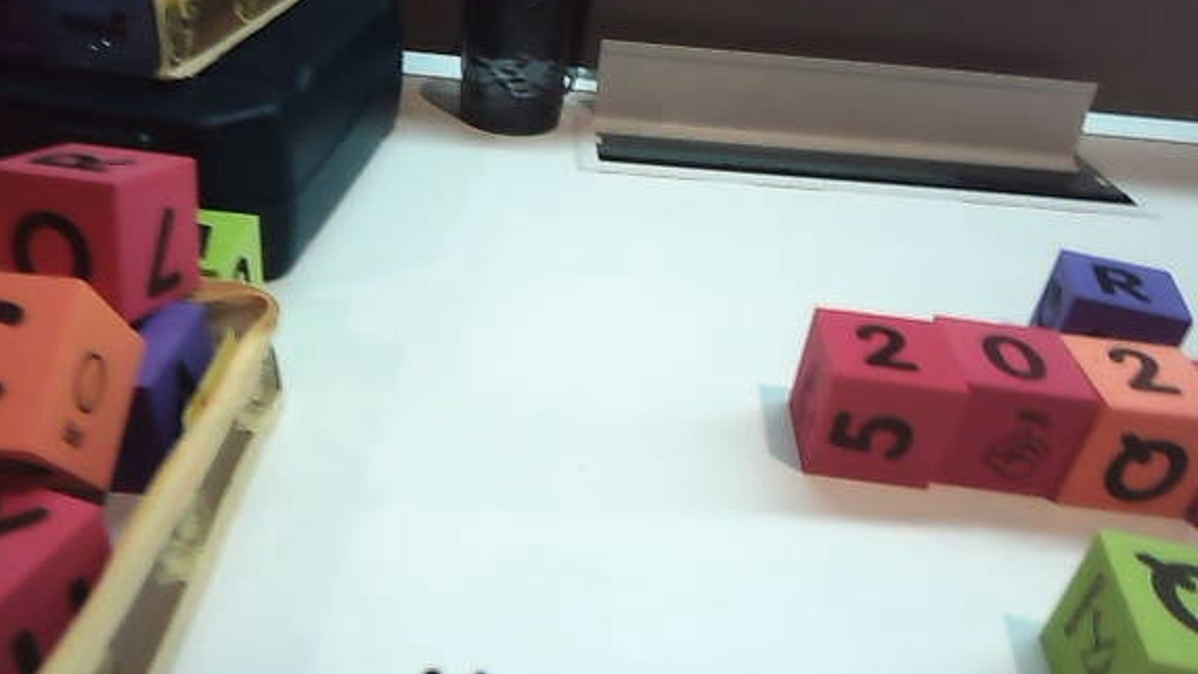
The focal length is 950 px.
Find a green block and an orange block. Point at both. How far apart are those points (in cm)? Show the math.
Green block: at (1121, 635), depth ≈ 27.2 cm
Orange block: at (1136, 463), depth ≈ 36.8 cm
Difference across the image ≈ 7.3 cm
Depth difference = 36.8 − 27.2 = 9.6 cm
Total distance = √(difference across the image² + depth difference²) = √(7.3² + 9.6²) = 12.1 cm
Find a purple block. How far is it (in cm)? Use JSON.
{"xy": [1098, 296], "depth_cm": 43.1}
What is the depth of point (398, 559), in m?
0.327
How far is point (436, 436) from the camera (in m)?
0.384
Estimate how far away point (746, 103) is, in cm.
70.8
